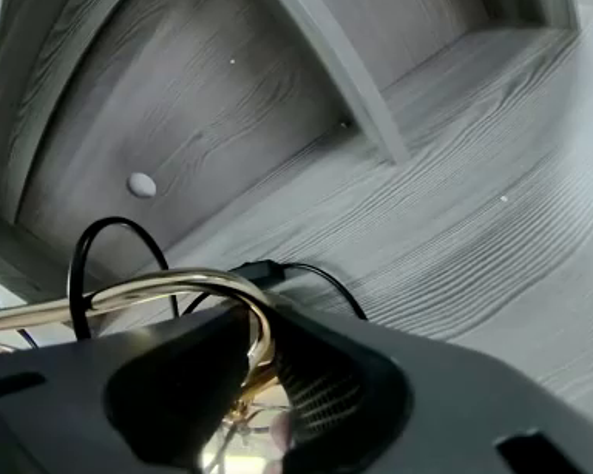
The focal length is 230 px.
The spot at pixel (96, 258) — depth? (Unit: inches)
15.3 inches.
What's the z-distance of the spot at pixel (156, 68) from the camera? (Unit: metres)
0.187 metres.
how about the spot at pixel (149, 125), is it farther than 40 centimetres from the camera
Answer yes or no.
No.
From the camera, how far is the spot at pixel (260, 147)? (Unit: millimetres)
279 millimetres.
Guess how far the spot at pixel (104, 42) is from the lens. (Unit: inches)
5.8 inches.
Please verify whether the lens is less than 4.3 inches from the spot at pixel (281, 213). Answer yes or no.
No.
